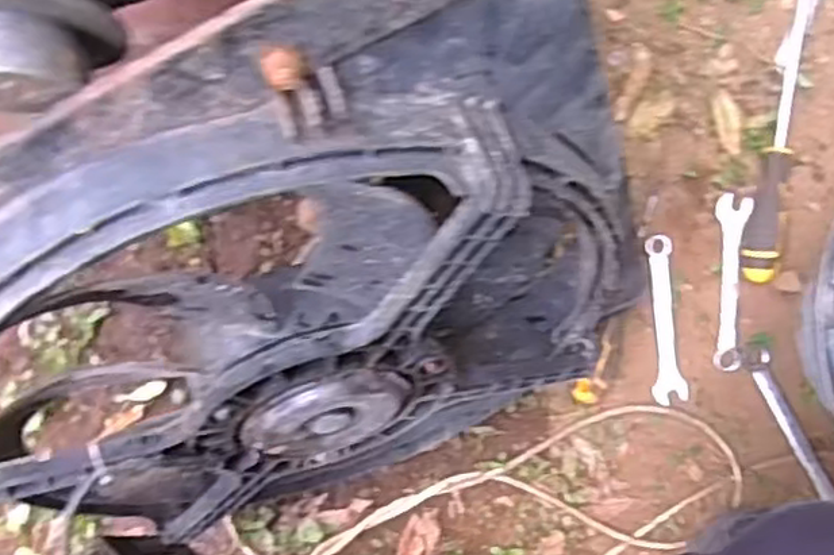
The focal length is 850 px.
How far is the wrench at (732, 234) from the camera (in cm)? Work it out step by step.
Edge pixels: (734, 194), (722, 371)
Physical span parallel to the image plane ≈ 15.2 cm
Apparent span = √((734 - 722)² + (371 - 194)²) = 177 px
Depth = focal length · physical span / apparent span = 850 · 15.2 / 177 = 73.0 cm
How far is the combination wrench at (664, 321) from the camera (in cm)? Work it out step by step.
Edge pixels: (652, 235), (673, 406)
Physical span parallel to the image plane ≈ 14.8 cm
Apparent span = √((673 - 652)² + (406 - 235)²) = 172 px
Depth = focal length · physical span / apparent span = 850 · 14.8 / 172 = 73.1 cm
